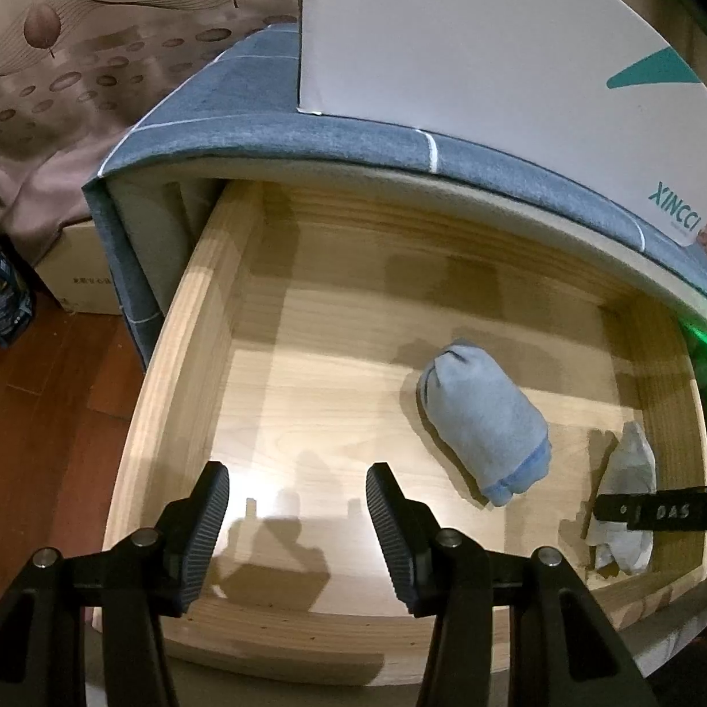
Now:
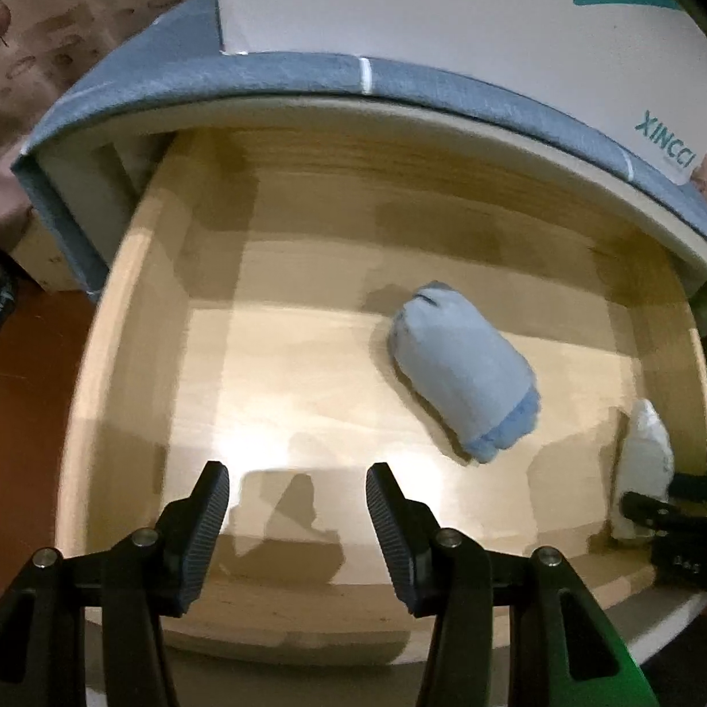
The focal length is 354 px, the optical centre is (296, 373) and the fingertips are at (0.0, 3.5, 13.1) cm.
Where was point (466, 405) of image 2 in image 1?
[485, 453]
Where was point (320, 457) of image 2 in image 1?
[349, 498]
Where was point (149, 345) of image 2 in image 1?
[200, 381]
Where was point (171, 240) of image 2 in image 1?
[225, 281]
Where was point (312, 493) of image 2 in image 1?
[335, 528]
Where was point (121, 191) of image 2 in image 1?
[180, 227]
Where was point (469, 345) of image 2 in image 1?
[491, 397]
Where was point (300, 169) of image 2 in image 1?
[340, 221]
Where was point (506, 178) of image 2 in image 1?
[531, 247]
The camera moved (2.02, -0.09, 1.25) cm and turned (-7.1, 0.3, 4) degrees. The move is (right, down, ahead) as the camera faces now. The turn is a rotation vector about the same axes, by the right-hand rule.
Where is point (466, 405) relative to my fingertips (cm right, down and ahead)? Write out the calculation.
In image 1: (485, 453)
Lens distortion: too large to triangulate
Depth ≈ 15.8 cm
Right of the camera ≈ 8.3 cm
Down from the camera ≈ 1.6 cm
Offset = (right, down, depth) - fingertips = (8.3, 1.6, 15.8) - (0.0, 3.5, 13.1) = (8.3, -1.9, 2.7) cm
If I closed now, would that point be between the fingertips? no
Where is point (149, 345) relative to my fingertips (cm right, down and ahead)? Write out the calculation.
In image 1: (200, 381)
Lens distortion: too large to triangulate
Depth ≈ 15.3 cm
Right of the camera ≈ -6.8 cm
Down from the camera ≈ -1.3 cm
Offset = (right, down, depth) - fingertips = (-6.8, -1.3, 15.3) - (0.0, 3.5, 13.1) = (-6.8, -4.8, 2.2) cm
If I closed now, would that point be between the fingertips? no
